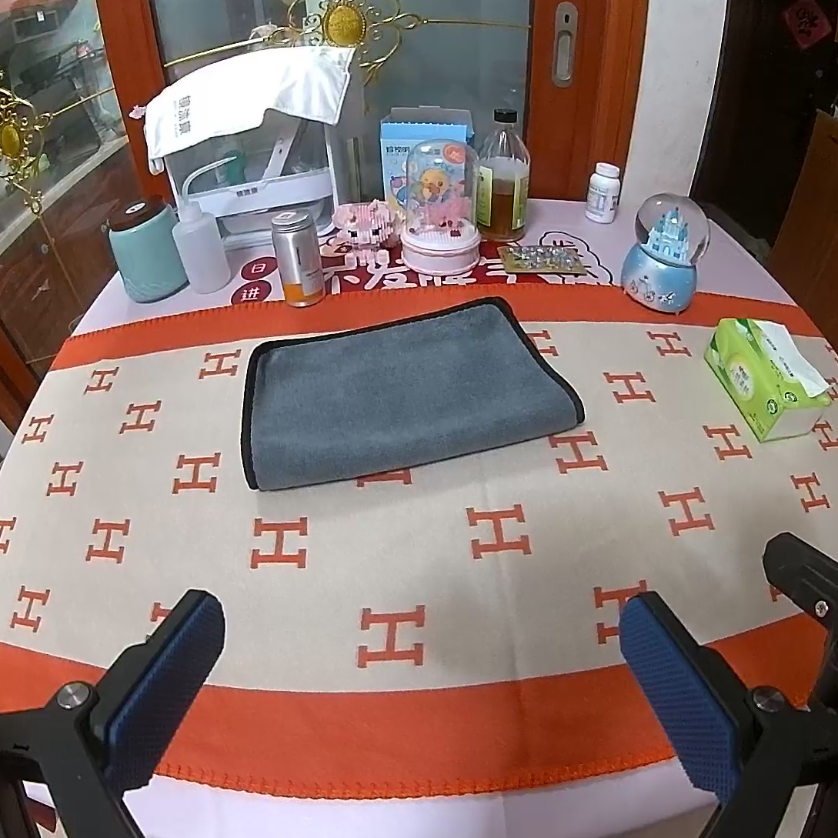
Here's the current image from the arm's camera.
Making a collage where they overlap and the real depth order is kept, which of the green tissue pack or the brown bottle at (502, 179) goes in front? -> The green tissue pack.
Splitting the picture with one vertical line so the brown bottle at (502, 179) and the green tissue pack land on different sides, which side gets the green tissue pack: left or right? -> Right.
If the green tissue pack started tipping sideways toward the white bottle at (201, 248), which side of the green tissue pack, left or right as the camera sees it, would need a brace? -> Left.
Suppose the image is rotated 180 degrees. Which of the green tissue pack or the white bottle at (201, 248) would end up nearer the bottom edge? -> The white bottle.
If this photo were flipped vertically, which side of the blue snow globe would the teal jar appear on, right or left? -> Left.
If this image were shown on a transparent display and viewed from its back, is the blue snow globe to the left or right of the teal jar? -> Left.
